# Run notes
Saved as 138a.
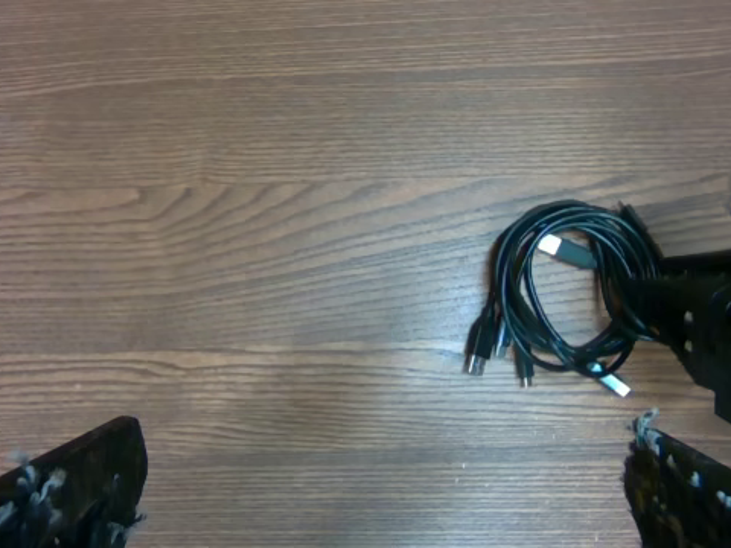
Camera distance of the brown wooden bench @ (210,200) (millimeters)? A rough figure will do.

about 378 mm

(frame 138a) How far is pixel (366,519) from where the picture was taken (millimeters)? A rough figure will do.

about 329 mm

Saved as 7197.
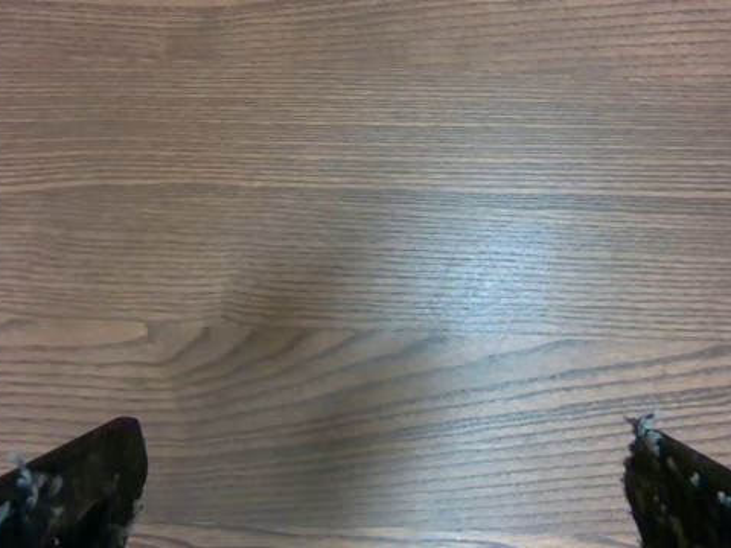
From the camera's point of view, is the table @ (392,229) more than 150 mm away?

yes

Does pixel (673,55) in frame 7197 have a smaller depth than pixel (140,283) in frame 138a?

yes

